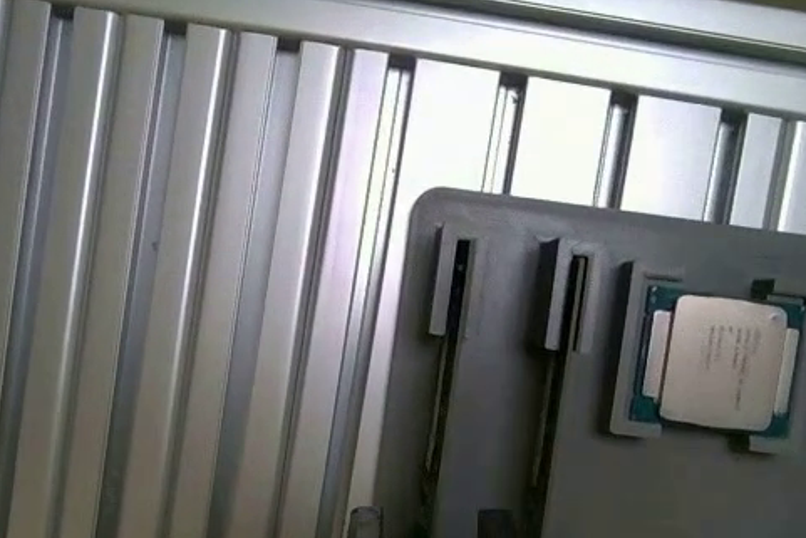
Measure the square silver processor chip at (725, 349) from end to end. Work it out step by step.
True size: about 4.1 cm
Endpoints: (714, 426), (733, 300)
Apparent size = sqrt((733 - 714)^2 + (426 - 300)^2) = 127 px
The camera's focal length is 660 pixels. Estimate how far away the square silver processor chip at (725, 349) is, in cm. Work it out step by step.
Distance = focal length * true size / apparent size = 660 * 4.1 / 127 = 21.3 cm
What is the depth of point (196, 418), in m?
0.234
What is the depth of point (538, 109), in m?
0.232
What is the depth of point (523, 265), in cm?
22.5
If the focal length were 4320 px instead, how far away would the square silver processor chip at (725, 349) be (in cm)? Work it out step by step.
Distance = focal length * true size / apparent size = 4320 * 4.1 / 127 = 139.5 cm
